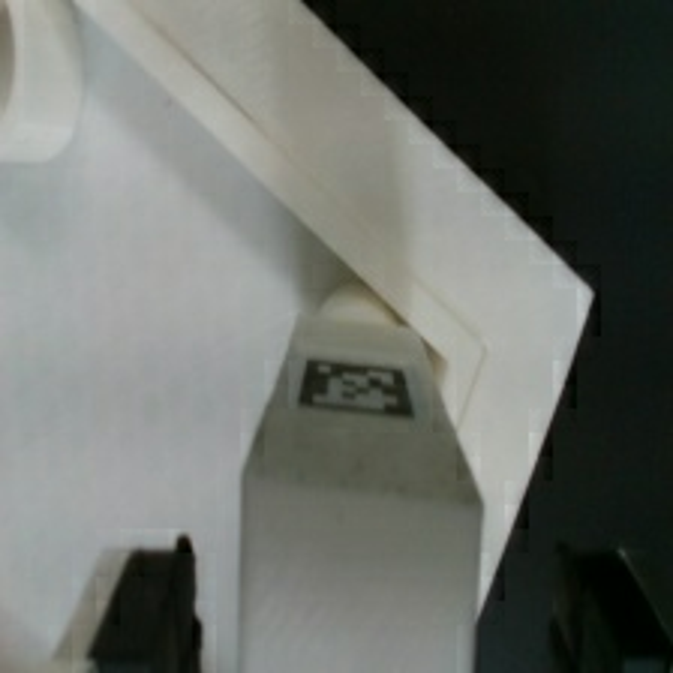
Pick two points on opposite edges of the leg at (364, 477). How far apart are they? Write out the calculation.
Actual span ≈ 3.0 cm
Edges: (247, 477), (470, 477)
Apparent span = 470 - 247 = 223 px
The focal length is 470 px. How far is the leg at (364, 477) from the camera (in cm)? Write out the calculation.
Depth = focal length * actual span / apparent span = 470 * 3.0 / 223 = 6.3 cm
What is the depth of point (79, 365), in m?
0.157
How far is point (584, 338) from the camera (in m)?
0.150
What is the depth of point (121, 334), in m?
0.155
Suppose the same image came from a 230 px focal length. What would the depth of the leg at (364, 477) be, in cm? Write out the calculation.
Depth = focal length * actual span / apparent span = 230 * 3.0 / 223 = 3.1 cm
